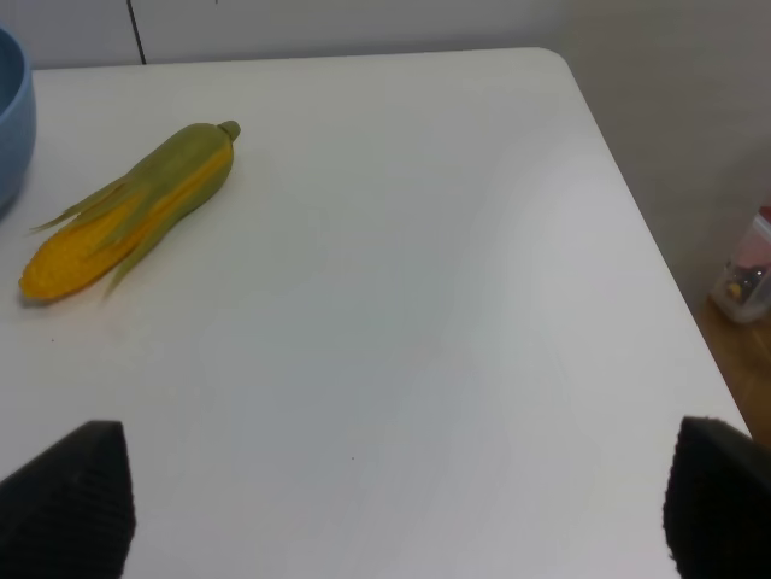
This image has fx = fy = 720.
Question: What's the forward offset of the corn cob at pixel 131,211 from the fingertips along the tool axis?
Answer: 14.6 in more.

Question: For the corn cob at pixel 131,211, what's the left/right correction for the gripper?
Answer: 6.7 in left, more or less.

